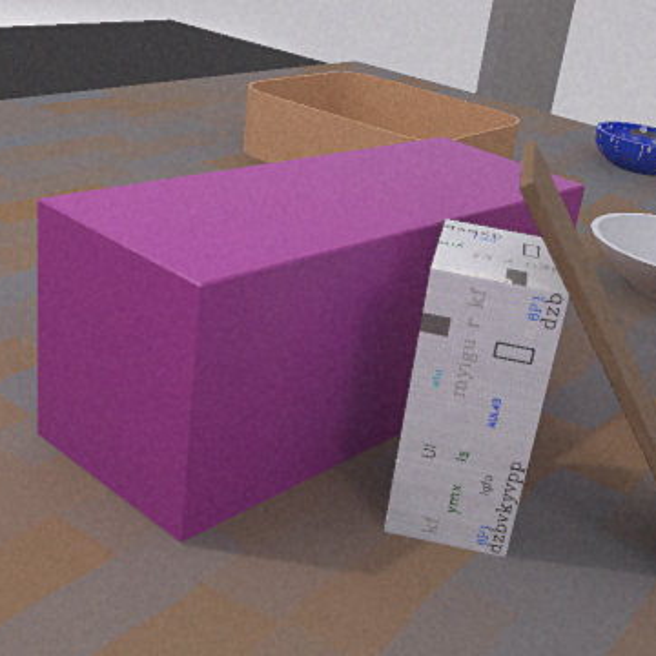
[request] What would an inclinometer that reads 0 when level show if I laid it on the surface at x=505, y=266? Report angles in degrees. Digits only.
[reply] 0
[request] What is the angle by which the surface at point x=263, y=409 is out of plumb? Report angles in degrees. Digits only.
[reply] 0
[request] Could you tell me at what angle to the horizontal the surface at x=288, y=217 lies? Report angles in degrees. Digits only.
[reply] 0
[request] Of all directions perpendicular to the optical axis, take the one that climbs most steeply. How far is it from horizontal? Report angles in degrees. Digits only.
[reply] 65
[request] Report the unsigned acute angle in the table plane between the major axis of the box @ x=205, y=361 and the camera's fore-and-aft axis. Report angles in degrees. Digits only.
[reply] 40
